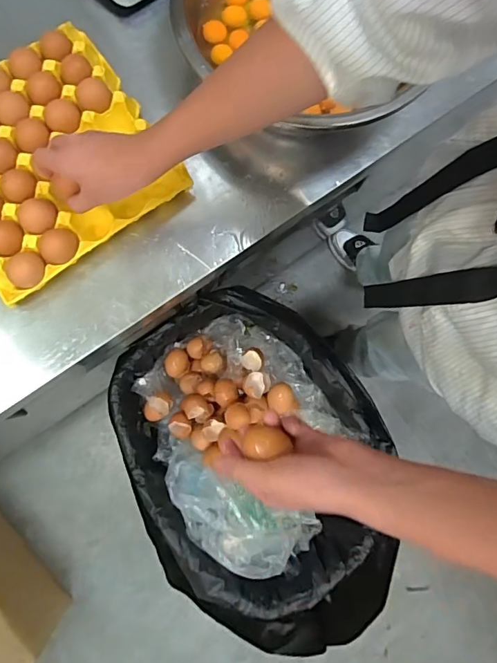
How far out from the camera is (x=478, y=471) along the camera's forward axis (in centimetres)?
159.5

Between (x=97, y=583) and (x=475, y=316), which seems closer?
(x=475, y=316)

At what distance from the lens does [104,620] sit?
4.645 ft

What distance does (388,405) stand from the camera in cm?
164.5

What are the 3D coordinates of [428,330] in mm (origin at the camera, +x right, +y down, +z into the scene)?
(209, -8, 562)

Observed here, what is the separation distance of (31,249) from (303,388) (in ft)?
1.94

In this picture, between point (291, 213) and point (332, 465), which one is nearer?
point (332, 465)

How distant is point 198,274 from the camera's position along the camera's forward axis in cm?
61.3

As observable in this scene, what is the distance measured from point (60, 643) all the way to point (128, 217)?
136.5cm

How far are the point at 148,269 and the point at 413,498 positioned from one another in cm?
40.2

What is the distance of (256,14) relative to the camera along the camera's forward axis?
601 mm

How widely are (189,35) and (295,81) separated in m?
0.23

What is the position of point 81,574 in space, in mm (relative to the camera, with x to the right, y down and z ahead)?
(-489, 678, 1386)

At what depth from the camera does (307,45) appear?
0.30 meters

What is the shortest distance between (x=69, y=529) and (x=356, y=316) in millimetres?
1081

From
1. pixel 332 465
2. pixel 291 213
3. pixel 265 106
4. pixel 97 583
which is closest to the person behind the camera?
pixel 265 106

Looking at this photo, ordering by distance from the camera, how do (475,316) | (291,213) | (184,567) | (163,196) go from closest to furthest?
(475,316), (163,196), (291,213), (184,567)

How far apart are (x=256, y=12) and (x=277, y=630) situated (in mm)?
1019

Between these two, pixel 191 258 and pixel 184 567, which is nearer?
pixel 191 258

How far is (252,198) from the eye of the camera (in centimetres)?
62.4

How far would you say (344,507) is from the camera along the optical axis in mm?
419

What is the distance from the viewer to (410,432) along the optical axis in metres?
1.63

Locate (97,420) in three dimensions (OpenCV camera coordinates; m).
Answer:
(-0.474, 0.259, 1.425)
